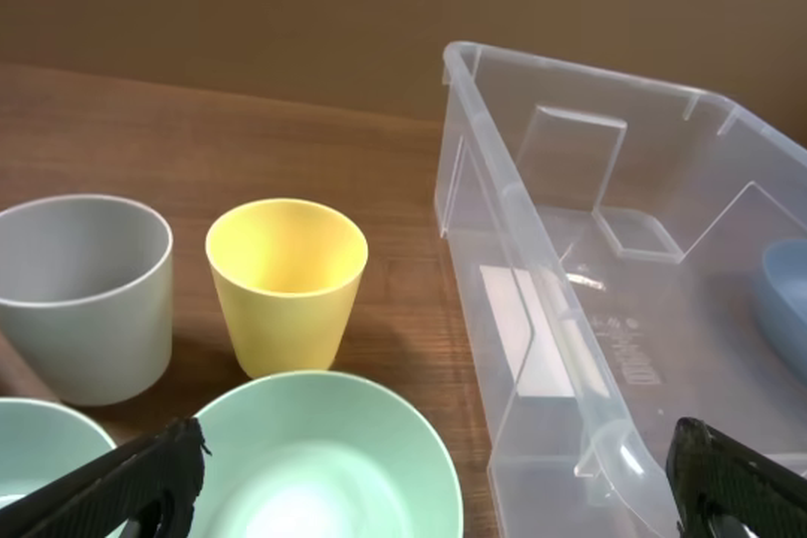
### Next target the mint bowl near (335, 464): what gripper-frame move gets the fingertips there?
The move is 52 mm left, 122 mm down and 105 mm forward.

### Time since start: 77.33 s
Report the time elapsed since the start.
The time elapsed since the start is 77.33 s.

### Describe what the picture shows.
Between two black gripper fingers, a wooden surface holds a grey cup, a yellow cup, two mint green bowls and a clear plastic bin with a blue bowl-like item inside.

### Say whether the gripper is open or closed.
It's open.

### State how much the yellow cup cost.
Can't tell from the photo.

